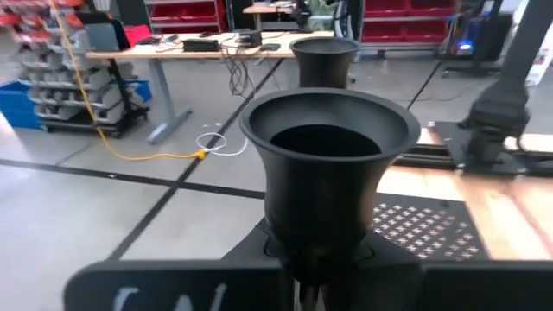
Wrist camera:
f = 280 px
**Question:** Is the point at x=253, y=166 less than 5 m away from where the picture was taken?
**Answer:** yes

**Question:** Quick one: depth of the point at x=129, y=115? Report lengths in m.
**Answer:** about 2.8 m

**Question:** Which lies at a shorter distance from the camera: the point at x=494, y=155 or the point at x=212, y=40?
**Answer:** the point at x=494, y=155

**Question:** Which is closer to where the photo was taken from, the point at x=486, y=109 or the point at x=25, y=218?
**Answer:** the point at x=486, y=109

**Question:** Find the real distance, not the image one, between the point at x=486, y=109 and the point at x=111, y=21. Report lengths in m.
**Answer:** about 2.4 m

